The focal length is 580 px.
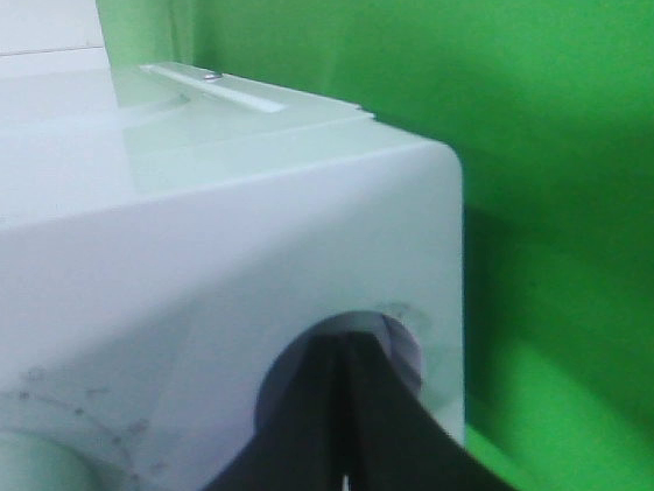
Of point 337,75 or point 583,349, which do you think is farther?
point 337,75

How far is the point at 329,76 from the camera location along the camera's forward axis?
0.180 meters

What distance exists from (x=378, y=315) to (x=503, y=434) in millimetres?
55

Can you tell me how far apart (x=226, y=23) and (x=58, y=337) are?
0.211 metres

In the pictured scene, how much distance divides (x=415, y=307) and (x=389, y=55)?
7.0cm

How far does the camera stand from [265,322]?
0.098 metres

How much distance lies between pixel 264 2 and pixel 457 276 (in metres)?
0.152

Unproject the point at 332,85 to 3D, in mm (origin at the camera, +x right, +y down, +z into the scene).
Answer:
(2, -49, 179)

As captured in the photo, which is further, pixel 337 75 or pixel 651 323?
pixel 337 75

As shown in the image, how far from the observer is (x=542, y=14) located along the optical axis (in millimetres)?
99

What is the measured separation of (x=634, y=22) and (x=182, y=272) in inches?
2.99

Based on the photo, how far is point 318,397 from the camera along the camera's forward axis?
9.3 cm

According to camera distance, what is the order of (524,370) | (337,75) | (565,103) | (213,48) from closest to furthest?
(565,103) → (524,370) → (337,75) → (213,48)

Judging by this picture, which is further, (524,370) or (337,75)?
(337,75)

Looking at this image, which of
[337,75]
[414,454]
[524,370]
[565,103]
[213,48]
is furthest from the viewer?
[213,48]

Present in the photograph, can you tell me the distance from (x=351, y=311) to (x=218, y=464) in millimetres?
35

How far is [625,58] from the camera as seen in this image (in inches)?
3.43

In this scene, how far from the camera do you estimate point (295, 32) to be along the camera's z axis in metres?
0.197

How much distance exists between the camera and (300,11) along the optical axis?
19.0 cm

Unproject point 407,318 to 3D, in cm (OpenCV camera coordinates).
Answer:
(1.5, 1.4, 10.9)

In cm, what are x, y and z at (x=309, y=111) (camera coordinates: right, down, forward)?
(-0.4, -3.3, 14.2)

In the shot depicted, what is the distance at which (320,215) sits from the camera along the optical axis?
3.76 inches

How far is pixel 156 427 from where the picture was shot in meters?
0.096
